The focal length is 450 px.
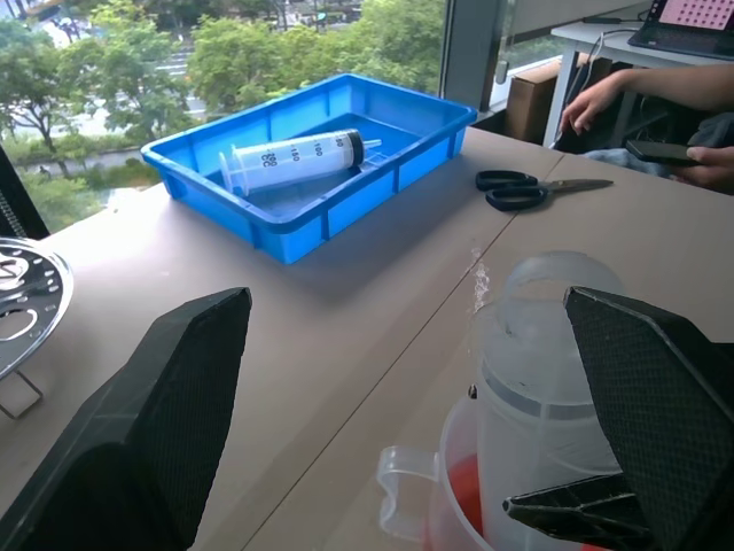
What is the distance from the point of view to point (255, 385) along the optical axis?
327 mm

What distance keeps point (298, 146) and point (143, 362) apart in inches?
18.82

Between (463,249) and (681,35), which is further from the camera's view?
(681,35)

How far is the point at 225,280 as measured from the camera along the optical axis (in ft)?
1.351

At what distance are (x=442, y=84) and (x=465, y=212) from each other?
3.215ft

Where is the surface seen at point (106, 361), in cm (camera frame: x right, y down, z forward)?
(-19.7, 6.1, 33.9)

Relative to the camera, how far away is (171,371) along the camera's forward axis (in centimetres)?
6.5

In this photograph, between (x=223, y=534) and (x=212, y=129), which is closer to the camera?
(x=223, y=534)

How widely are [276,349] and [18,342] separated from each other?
171 millimetres

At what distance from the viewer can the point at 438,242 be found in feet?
1.502

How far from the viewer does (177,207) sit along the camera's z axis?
1.643 feet

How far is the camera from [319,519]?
0.846 ft

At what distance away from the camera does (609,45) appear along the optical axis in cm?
109.0

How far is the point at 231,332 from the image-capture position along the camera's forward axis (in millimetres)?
86

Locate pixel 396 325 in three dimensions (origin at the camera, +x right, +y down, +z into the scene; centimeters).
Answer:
(2.0, 3.7, 37.2)

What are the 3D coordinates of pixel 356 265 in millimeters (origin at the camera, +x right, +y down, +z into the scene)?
(-14, -12, 429)

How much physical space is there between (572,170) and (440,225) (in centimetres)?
21.4

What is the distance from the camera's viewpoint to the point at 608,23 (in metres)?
1.214

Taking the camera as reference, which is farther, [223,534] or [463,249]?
[463,249]

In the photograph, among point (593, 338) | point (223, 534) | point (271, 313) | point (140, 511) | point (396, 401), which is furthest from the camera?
point (271, 313)

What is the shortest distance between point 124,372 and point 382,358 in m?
0.289

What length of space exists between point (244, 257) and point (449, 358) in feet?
0.703

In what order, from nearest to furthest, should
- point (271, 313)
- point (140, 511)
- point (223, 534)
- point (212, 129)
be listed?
point (140, 511), point (223, 534), point (271, 313), point (212, 129)
